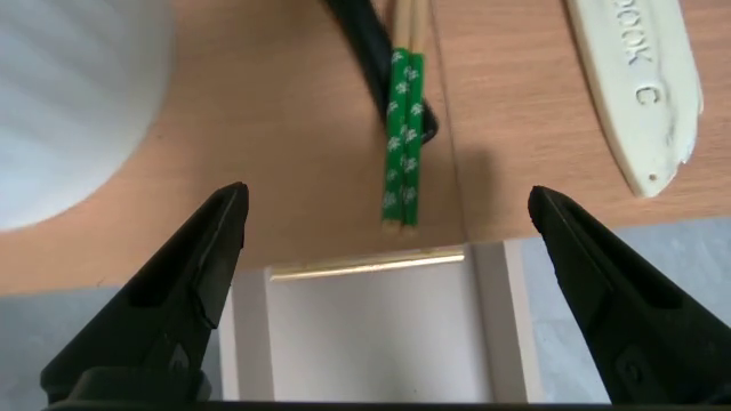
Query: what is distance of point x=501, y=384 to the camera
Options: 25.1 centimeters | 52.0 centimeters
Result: 52.0 centimeters
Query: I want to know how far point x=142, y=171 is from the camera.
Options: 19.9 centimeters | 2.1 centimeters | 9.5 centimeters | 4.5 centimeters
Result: 19.9 centimeters
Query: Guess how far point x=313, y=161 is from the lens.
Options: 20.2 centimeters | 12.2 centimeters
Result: 20.2 centimeters
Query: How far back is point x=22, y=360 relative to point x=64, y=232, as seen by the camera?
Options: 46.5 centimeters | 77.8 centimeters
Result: 77.8 centimeters
